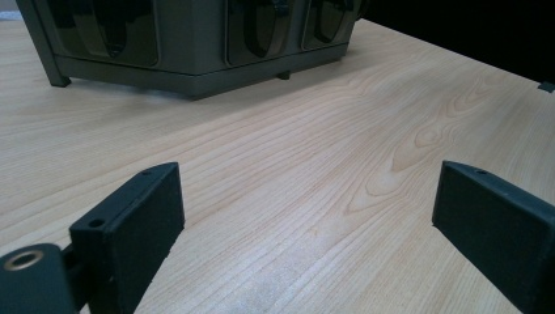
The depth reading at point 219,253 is 176 millimeters.
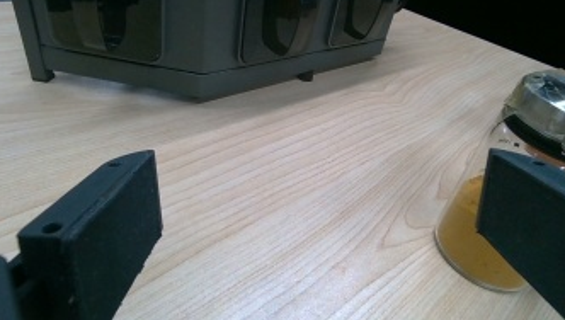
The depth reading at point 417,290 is 210 millimeters.
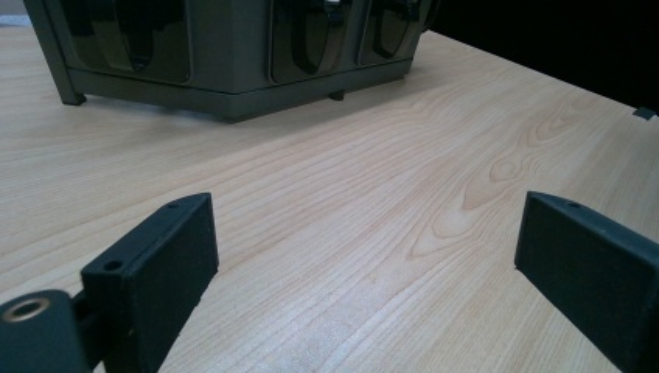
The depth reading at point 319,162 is 284 millimeters.
